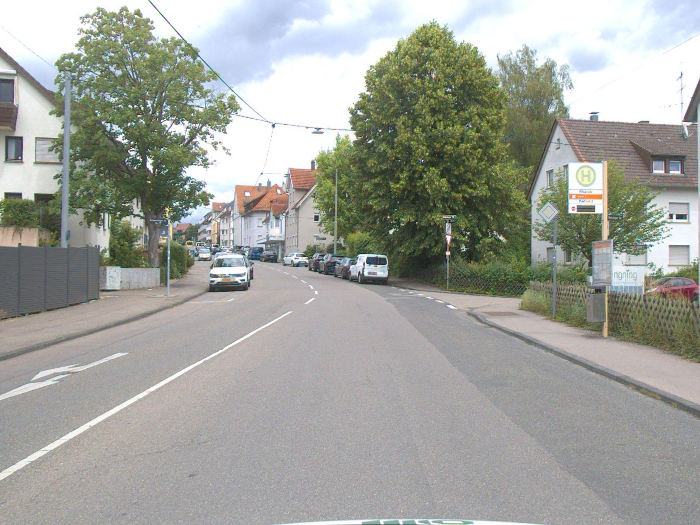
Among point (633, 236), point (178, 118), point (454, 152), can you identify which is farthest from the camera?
point (454, 152)

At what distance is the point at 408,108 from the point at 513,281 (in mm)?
12530

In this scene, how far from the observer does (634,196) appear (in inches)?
1530

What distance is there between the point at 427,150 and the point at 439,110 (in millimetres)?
2631

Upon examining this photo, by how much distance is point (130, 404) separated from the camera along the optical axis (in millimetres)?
7755

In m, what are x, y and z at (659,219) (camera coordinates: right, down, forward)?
(20.93, -2.75, 46.86)

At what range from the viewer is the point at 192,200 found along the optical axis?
35.7m

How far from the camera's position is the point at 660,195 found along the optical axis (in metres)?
46.9

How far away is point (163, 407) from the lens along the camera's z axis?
768 cm

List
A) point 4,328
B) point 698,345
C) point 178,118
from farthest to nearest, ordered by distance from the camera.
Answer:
point 178,118 → point 4,328 → point 698,345

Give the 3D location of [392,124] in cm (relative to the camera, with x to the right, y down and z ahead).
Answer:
(262, -815, 4374)

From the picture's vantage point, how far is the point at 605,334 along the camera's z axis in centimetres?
1438

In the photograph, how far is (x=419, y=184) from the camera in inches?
1645

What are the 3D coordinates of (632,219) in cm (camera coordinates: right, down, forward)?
(1616, -236, 3970)

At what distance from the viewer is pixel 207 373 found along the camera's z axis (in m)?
9.98

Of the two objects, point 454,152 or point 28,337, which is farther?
point 454,152

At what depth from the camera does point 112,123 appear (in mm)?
32261

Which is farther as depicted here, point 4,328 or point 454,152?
point 454,152

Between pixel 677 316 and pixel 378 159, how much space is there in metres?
33.3

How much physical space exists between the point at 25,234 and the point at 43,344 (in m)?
20.0

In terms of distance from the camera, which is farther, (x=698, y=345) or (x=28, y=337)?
(x=28, y=337)

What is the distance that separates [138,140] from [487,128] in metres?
20.3

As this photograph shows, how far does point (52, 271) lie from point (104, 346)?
8.70 metres
